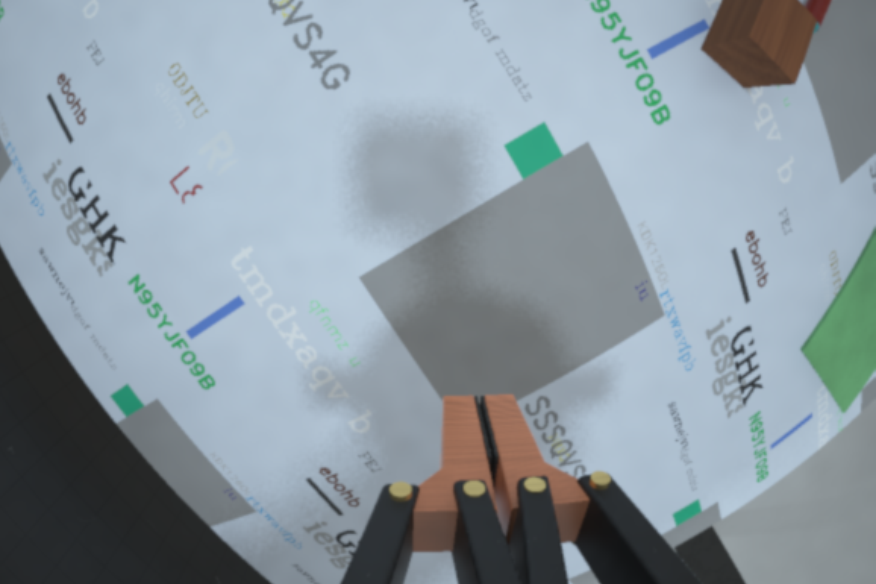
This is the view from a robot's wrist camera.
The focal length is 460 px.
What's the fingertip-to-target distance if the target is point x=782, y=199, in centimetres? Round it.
18 centimetres
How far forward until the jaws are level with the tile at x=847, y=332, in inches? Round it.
2 inches
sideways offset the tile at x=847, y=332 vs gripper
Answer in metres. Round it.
0.24 metres to the right
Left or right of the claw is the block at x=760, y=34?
right
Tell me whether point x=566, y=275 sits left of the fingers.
nope
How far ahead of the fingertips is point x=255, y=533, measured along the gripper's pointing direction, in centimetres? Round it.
7 centimetres
